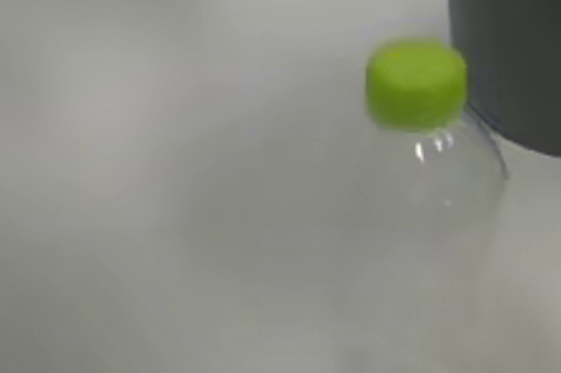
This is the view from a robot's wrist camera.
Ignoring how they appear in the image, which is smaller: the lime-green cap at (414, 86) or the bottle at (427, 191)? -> the lime-green cap
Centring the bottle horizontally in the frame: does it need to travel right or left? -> left
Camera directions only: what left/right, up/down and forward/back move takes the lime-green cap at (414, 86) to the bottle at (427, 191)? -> right by 0.8 cm, then down by 3.1 cm, then forward by 1.8 cm
